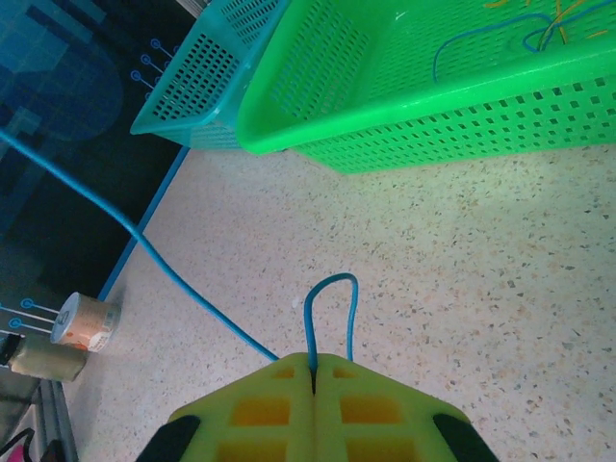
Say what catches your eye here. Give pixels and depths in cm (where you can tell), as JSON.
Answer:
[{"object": "blue cable", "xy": [330, 279]}, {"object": "green basket", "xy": [433, 135], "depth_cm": 21.6}]

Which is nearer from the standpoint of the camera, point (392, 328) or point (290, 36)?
point (392, 328)

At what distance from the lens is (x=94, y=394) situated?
1.640ft

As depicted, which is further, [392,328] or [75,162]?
[75,162]

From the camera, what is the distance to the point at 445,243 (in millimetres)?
243

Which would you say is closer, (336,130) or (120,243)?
(336,130)

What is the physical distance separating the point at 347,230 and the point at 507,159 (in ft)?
0.415

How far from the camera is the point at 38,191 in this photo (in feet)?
2.063

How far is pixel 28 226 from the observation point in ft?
2.060

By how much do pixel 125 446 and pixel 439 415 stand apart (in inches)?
17.15

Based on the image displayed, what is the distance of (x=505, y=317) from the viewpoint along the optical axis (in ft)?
0.647

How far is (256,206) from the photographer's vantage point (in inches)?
16.92

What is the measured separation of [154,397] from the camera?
394 millimetres

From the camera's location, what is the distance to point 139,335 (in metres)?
0.488

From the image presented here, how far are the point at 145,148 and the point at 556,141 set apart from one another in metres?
0.699

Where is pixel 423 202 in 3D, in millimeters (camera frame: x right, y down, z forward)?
(81, -23, 270)

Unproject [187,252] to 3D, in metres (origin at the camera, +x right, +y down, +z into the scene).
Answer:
(-0.162, 0.024, 0.501)

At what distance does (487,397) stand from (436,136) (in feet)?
0.467
